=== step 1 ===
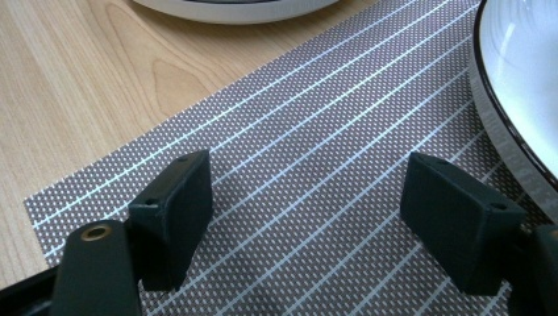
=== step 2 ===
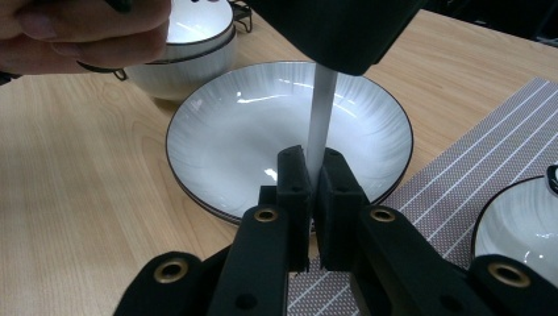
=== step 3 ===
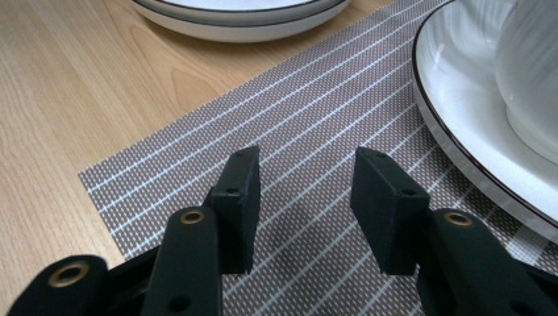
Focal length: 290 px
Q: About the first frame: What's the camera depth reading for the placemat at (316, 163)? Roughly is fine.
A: 113 millimeters.
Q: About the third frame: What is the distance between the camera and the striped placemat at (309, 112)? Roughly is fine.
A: 162 millimeters.
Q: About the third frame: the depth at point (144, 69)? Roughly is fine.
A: 178 millimeters.
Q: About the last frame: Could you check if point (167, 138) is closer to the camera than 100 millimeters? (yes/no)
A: No.
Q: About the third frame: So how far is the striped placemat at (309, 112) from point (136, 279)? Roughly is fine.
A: 122 millimeters.
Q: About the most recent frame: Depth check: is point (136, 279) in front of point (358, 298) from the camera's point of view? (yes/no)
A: Yes.
